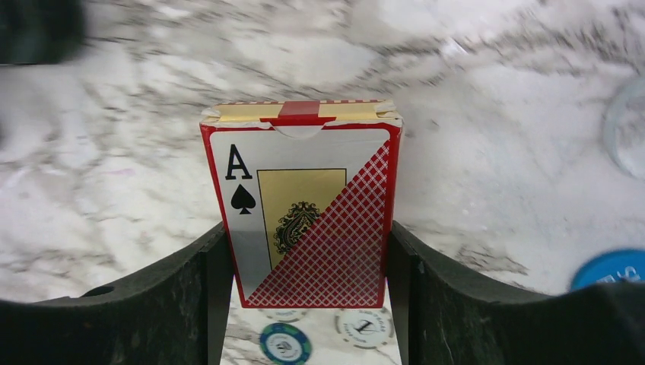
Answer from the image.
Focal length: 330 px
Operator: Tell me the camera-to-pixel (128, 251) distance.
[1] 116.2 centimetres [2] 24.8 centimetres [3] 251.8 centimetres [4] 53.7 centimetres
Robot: 2
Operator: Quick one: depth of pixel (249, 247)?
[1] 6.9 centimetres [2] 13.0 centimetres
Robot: 2
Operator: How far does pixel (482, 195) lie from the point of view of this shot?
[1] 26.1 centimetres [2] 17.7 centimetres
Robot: 2
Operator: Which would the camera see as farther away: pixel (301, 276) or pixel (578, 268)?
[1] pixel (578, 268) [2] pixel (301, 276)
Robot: 1
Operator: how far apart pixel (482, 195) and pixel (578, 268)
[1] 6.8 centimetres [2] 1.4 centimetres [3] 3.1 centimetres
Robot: 1
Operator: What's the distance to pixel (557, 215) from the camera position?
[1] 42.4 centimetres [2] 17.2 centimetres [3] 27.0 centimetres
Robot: 2
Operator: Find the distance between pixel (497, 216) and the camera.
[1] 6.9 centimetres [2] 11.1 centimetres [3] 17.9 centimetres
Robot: 3
